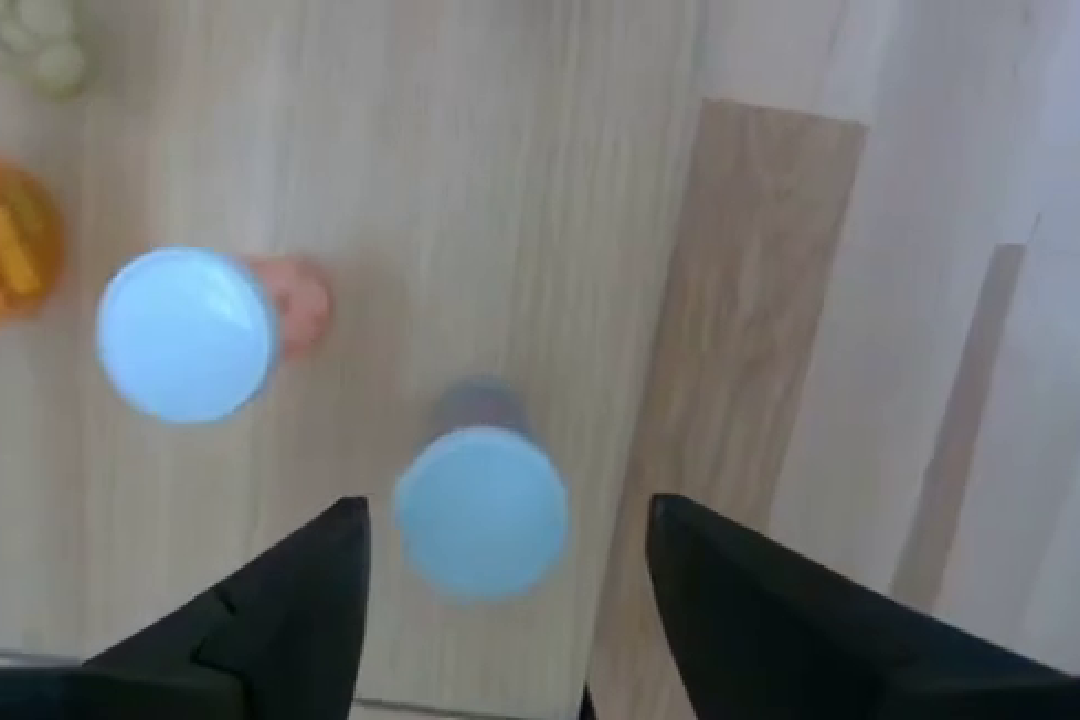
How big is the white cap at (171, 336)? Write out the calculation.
Physical span ≈ 2.7 cm
Endpoints: (98, 336), (279, 336)
Apparent span = 279 - 98 = 181 px
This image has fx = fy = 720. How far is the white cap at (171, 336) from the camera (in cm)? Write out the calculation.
Distance from the camera = focal length · physical span / apparent span = 720 · 2.7 / 181 = 10.7 cm
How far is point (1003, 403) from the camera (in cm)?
21.5
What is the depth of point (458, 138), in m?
0.167
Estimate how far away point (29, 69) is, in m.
0.159
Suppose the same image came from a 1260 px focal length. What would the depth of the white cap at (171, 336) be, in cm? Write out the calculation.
Distance from the camera = focal length · physical span / apparent span = 1260 · 2.7 / 181 = 18.8 cm
